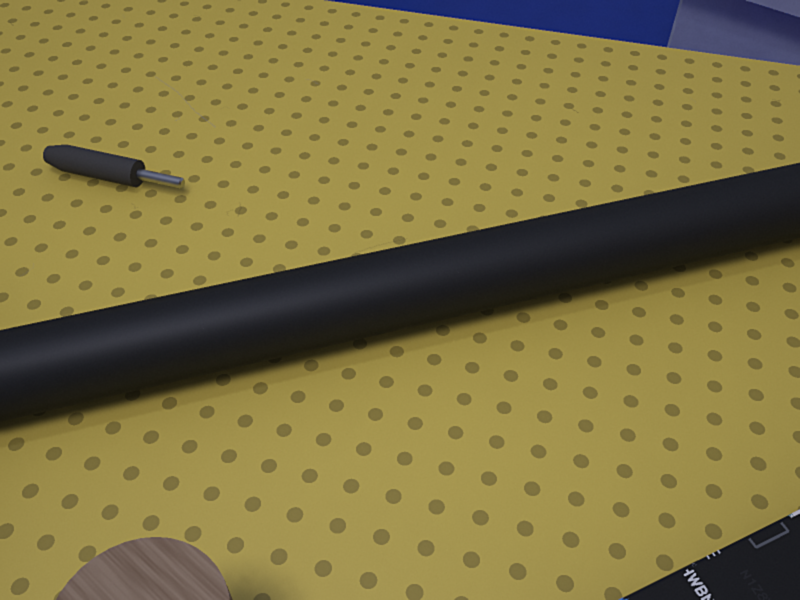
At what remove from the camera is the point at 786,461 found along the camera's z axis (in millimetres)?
217

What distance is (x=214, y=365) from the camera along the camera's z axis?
0.731 feet

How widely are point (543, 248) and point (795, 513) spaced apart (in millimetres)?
96

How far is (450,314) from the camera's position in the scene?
0.779 ft

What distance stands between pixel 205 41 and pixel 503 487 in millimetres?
247

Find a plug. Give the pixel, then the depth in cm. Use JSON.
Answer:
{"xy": [105, 166], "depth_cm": 28.5}

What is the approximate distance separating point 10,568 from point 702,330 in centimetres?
20.4

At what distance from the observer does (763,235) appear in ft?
0.833

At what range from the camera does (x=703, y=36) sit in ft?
4.251

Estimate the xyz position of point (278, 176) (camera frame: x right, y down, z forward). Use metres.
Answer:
(-0.045, -0.046, 0.295)

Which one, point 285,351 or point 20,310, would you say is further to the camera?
point 20,310

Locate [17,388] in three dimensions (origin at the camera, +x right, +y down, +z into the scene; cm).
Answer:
(-10.0, 2.3, 20.9)

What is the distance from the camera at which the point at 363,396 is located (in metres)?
0.231

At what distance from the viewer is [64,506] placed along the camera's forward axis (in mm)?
208

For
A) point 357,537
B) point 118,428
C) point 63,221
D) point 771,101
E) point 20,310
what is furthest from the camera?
point 771,101

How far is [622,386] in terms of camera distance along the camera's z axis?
233 mm

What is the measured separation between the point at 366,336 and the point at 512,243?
0.168ft

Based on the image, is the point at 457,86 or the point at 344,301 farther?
the point at 457,86
